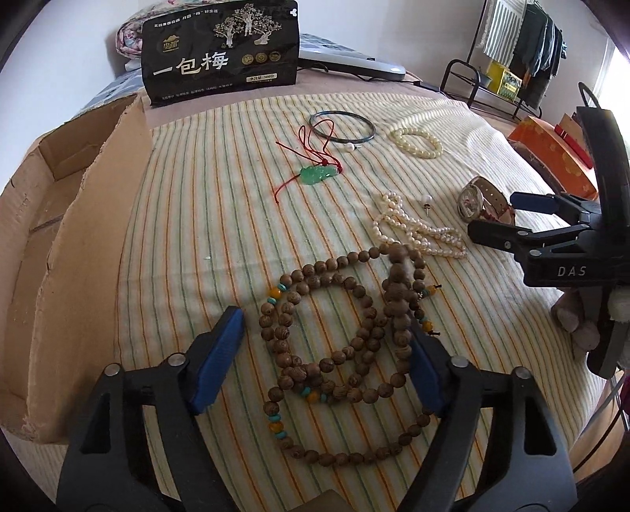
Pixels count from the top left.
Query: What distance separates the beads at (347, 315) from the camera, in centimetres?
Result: About 12.0 cm.
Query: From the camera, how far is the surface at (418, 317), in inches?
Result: About 4.7 in.
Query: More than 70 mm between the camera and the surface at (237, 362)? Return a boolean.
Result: True
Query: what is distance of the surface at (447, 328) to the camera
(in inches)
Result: About 4.7 in.
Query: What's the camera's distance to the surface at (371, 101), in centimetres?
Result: About 29.3 cm.
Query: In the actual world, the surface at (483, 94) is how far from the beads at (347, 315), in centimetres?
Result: About 268.5 cm.
